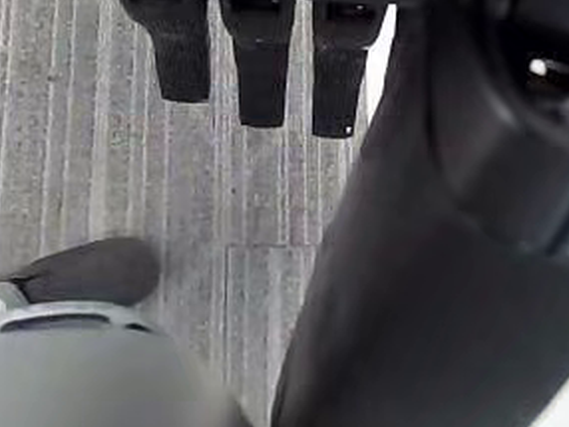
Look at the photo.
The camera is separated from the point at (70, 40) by 61.5 centimetres.
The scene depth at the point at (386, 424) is 7.6 centimetres.
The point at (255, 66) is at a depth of 15.8 centimetres.
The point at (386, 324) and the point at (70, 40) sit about 62.0 centimetres from each other.
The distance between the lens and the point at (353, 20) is 9.9 centimetres.
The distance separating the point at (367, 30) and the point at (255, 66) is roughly 5.8 centimetres.
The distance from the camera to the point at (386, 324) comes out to 6.7 centimetres.
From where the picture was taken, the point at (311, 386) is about 8.1 centimetres away.
